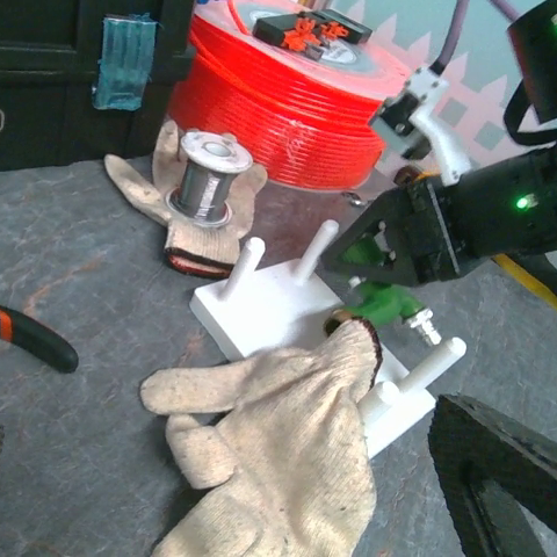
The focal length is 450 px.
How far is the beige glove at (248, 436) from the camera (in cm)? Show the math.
Actual span ≈ 11.0 cm
Edges: (166, 436), (364, 436)
Apparent span = 364 - 166 = 198 px
Distance = focal length · actual span / apparent span = 450 · 11.0 / 198 = 25.0 cm
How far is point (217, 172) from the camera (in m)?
0.384
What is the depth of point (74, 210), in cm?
38.4
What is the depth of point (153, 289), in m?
0.347
